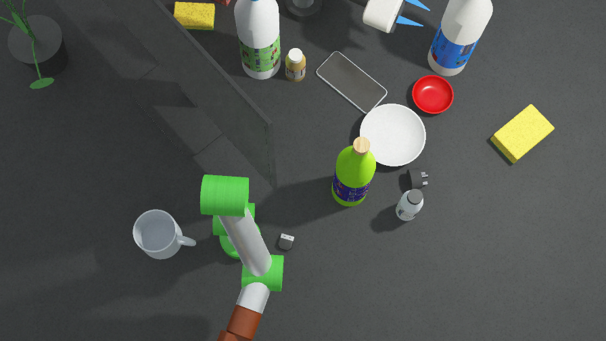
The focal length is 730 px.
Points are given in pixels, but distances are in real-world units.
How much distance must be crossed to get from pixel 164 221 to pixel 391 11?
0.64 m

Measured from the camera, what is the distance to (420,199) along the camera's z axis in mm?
1439

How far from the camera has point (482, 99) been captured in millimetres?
1635

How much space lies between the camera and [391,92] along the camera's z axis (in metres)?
1.64

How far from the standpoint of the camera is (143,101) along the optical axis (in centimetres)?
161.3

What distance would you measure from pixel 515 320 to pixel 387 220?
13.00 inches

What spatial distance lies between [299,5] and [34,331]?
35.38 inches

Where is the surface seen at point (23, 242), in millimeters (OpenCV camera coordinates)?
(-588, 152, 1528)

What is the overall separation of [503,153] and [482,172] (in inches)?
2.51

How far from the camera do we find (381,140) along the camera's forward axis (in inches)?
62.97

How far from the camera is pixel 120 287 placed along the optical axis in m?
1.50

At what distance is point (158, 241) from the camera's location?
1.53m

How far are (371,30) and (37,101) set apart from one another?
2.534ft

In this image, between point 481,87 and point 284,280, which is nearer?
point 284,280

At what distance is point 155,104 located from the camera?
5.284 feet

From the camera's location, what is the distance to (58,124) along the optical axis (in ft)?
5.27

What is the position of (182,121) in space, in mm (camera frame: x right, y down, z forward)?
(-264, -108, 1600)

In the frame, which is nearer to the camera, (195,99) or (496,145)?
(195,99)

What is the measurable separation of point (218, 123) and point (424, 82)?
0.49 metres

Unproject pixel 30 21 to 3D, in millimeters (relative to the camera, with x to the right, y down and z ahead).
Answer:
(-585, -321, 1562)
